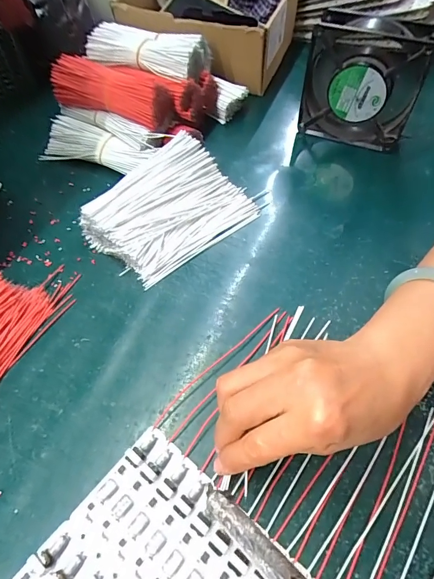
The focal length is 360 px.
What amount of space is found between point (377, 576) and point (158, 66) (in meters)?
0.470

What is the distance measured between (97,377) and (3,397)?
0.070 metres

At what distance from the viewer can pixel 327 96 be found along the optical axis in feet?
1.333

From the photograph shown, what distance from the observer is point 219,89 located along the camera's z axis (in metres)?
0.436

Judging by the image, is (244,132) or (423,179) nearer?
(423,179)

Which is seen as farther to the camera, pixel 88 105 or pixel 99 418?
pixel 88 105

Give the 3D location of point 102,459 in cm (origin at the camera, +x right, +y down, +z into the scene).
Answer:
(-8.0, 11.9, 25.1)

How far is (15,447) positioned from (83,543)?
82mm

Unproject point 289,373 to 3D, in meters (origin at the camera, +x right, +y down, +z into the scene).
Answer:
(0.040, 0.047, 0.201)

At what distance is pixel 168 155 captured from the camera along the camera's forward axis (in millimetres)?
363

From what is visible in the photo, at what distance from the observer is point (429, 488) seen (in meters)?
0.239

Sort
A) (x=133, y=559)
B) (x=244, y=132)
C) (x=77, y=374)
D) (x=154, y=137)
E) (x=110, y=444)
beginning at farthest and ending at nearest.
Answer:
(x=244, y=132) → (x=154, y=137) → (x=77, y=374) → (x=110, y=444) → (x=133, y=559)

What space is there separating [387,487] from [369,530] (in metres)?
0.029

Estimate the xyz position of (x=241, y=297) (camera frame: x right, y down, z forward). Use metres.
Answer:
(0.022, 0.007, 0.321)

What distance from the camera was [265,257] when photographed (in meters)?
0.347

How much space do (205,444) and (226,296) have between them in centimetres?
12.4

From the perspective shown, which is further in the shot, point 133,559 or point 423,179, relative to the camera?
point 423,179

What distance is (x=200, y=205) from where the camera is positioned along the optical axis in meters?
0.363

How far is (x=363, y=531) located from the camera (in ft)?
0.738

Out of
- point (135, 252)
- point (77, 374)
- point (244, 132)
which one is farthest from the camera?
point (244, 132)

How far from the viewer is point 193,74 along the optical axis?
1.260 ft

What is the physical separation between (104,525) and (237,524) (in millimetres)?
100

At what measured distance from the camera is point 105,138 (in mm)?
399
